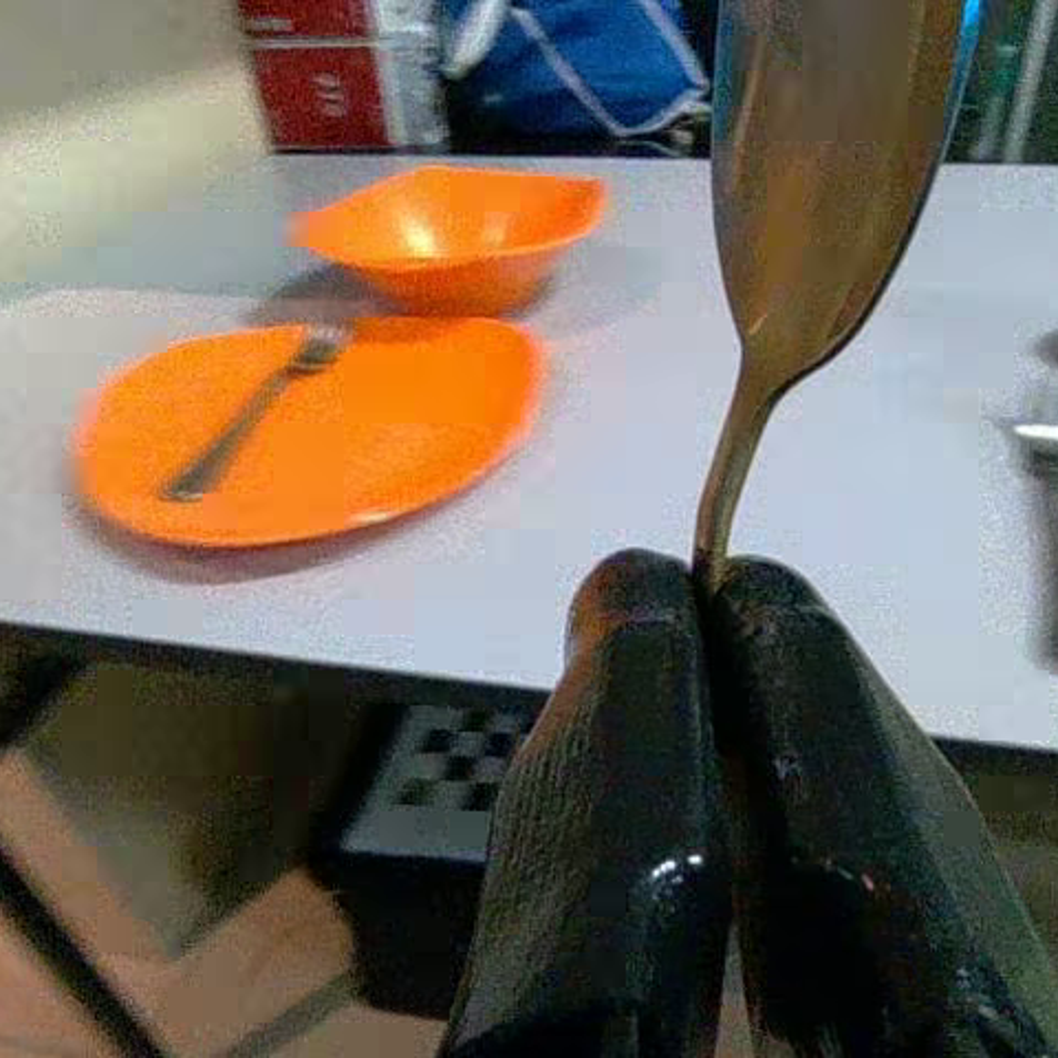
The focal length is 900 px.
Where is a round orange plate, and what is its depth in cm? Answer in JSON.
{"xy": [369, 439], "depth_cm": 42.3}
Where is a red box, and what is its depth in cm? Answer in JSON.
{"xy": [349, 93], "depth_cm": 93.7}
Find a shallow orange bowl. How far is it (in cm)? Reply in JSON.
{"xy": [441, 232], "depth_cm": 61.5}
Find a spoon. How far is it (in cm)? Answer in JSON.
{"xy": [838, 93], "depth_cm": 8.3}
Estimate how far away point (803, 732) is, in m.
0.065
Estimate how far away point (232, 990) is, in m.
0.910
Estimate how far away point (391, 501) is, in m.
0.371
